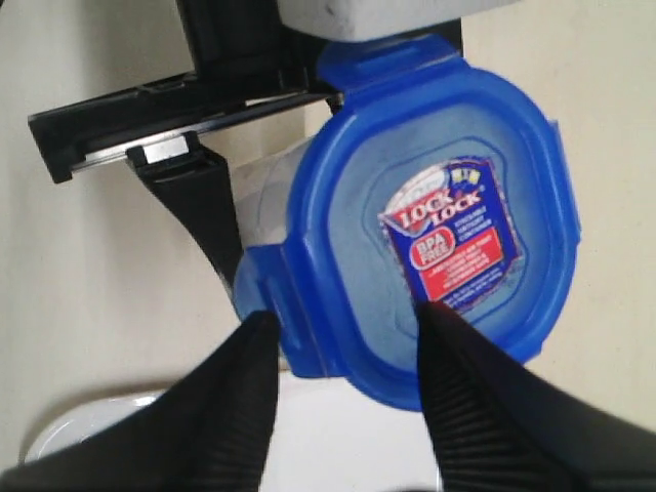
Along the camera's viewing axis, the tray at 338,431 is 311 millimetres out.
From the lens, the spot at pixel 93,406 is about 245 millimetres away.
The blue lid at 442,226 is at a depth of 131 millimetres.
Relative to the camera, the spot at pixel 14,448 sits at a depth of 231 millimetres.
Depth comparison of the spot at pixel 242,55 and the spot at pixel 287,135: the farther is the spot at pixel 287,135.
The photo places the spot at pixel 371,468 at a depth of 323 millimetres.
